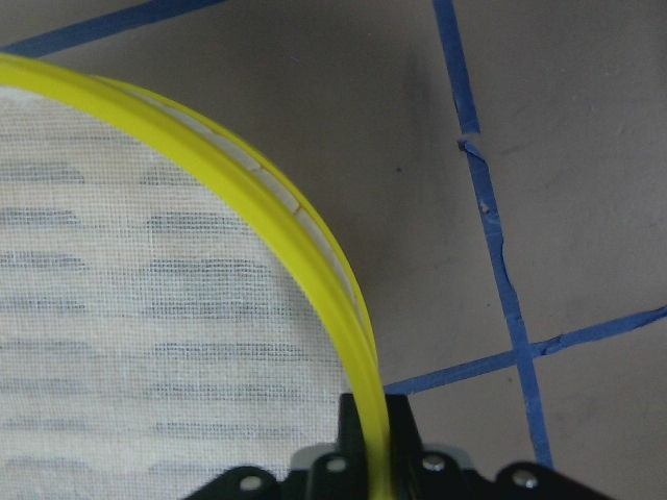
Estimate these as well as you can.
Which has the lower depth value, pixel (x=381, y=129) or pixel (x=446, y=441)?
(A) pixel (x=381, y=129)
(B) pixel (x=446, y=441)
(A) pixel (x=381, y=129)
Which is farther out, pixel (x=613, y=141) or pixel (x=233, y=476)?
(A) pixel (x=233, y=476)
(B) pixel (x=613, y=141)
(B) pixel (x=613, y=141)
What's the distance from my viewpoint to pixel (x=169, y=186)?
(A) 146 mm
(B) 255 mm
(A) 146 mm
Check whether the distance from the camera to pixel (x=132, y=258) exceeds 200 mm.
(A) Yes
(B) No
(B) No
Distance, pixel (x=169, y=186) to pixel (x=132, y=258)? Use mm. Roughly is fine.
26 mm
